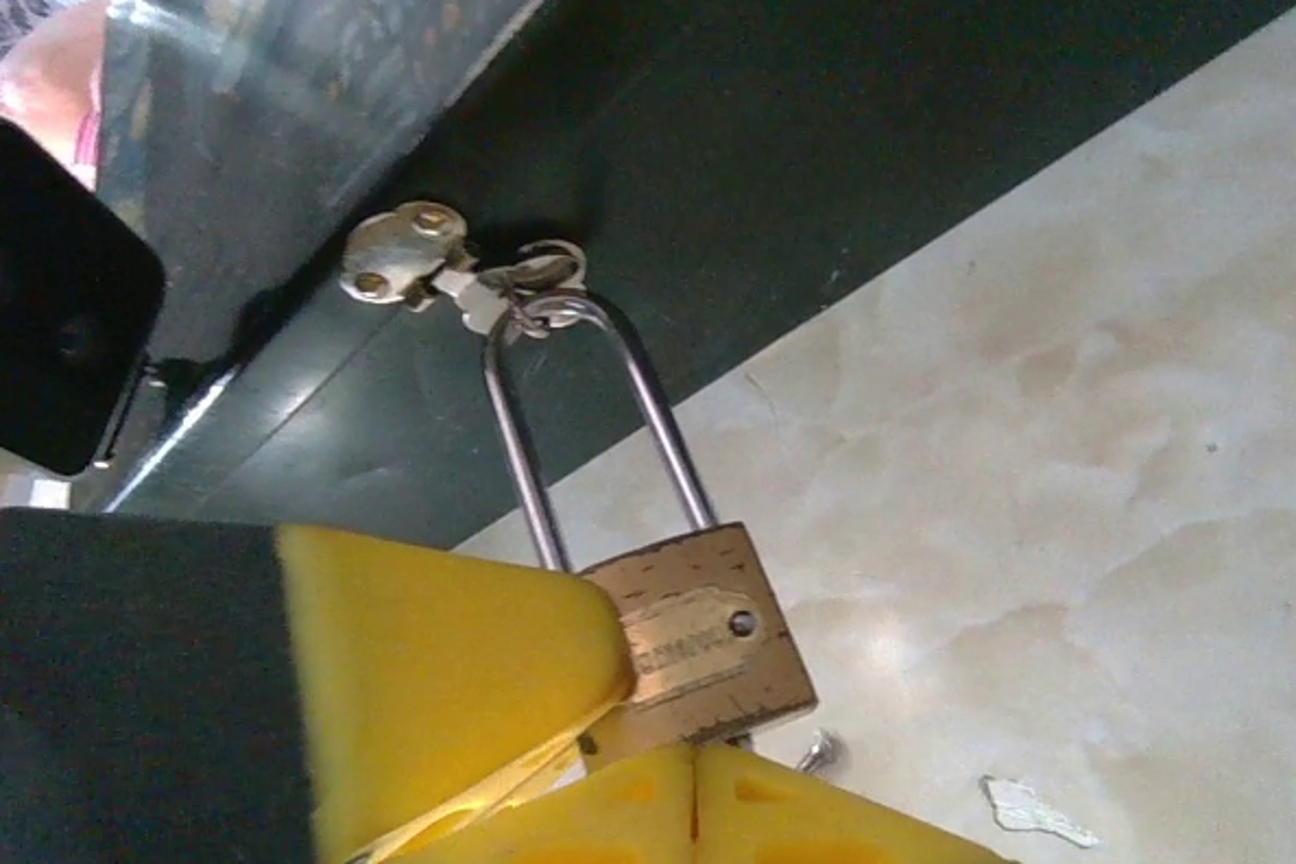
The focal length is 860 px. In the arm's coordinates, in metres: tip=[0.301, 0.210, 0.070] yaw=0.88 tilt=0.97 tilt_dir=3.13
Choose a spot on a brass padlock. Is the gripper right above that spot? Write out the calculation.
Brass padlock: at (694, 642)
Going straight down, the gripper lands at: (947, 754)
Gap right in the image ≈ -0.003 m
Gap up in the image ≈ 0.017 m
Image right, in the arm's axes = (cos(yaw), sin(yaw)) = (cos(0.88), sin(0.88)) = (0.637, 0.771)
Image up, in the arm's axes = (-sin(yaw), cos(yaw)) = (-0.771, 0.637)
Move = gap right × image right + gap up × image up = -0.003 × (0.637, 0.771) + 0.017 × (-0.771, 0.637) = (-0.015, 0.009) m
Goal = tip + move = (0.301, 0.210) + (-0.015, 0.009) = (0.286, 0.219) m
Length of the move = √((-0.015)² + 0.009²) = 0.017 m
Lined up (within 0.02 m)? 0.017 < 0.02, so yes
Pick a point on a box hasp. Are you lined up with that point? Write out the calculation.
Box hasp: at (406, 260)
Going straight down, the gripper lands at: (947, 754)
Gap right in the image ≈ -0.035 m
Gap up in the image ≈ 0.069 m
Image right, in the arm's axes = (cos(yaw), sin(yaw)) = (cos(0.88), sin(0.88)) = (0.637, 0.771)
Image up, in the arm's axes = (-sin(yaw), cos(yaw)) = (-0.771, 0.637)
Move = gap right × image right + gap up × image up = -0.035 × (0.637, 0.771) + 0.069 × (-0.771, 0.637) = (-0.075, 0.017) m
Goal = tip + move = (0.301, 0.210) + (-0.075, 0.017) = (0.226, 0.227) m
Length of the move = √((-0.075)² + 0.017²) = 0.077 m
Lined up (within 0.02 m)? 0.077 ≥ 0.02, so no
